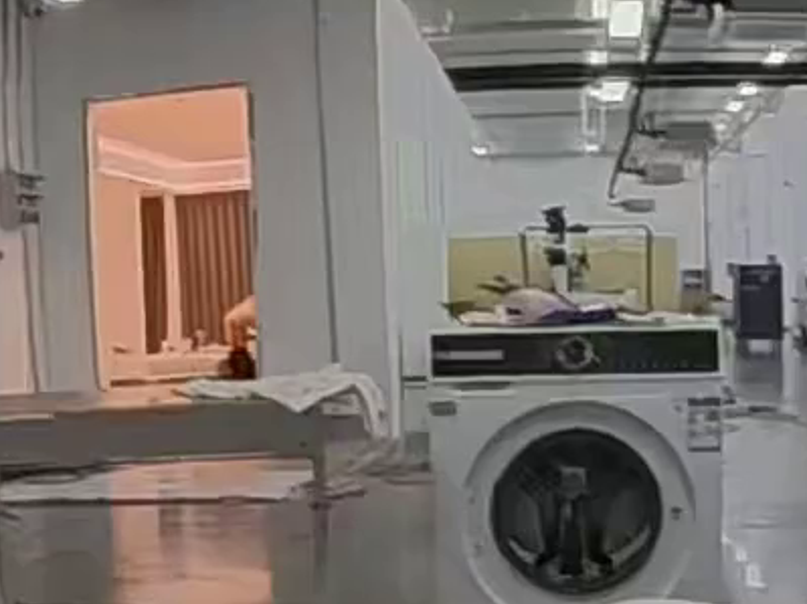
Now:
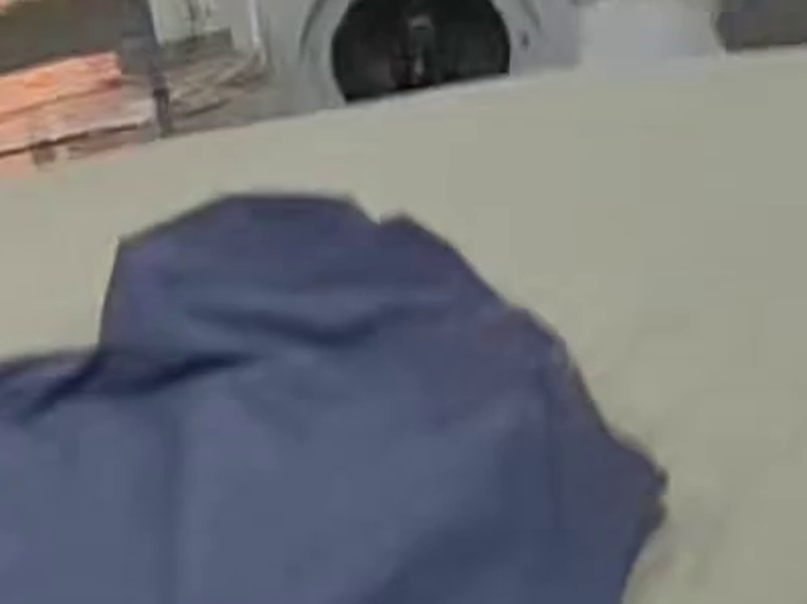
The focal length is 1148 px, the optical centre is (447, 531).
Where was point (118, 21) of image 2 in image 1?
[288, 431]
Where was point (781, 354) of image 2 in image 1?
out of view
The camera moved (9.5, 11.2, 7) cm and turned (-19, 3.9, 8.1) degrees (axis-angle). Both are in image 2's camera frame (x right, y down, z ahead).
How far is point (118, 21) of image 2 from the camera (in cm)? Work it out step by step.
Match in image 1: (288, 431)
Lens distortion: too large to triangulate
Depth by eye ≈ 197.7 cm
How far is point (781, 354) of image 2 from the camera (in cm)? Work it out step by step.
Match in image 1: out of view, so can't triangulate
Depth by eye ≈ 44.3 cm
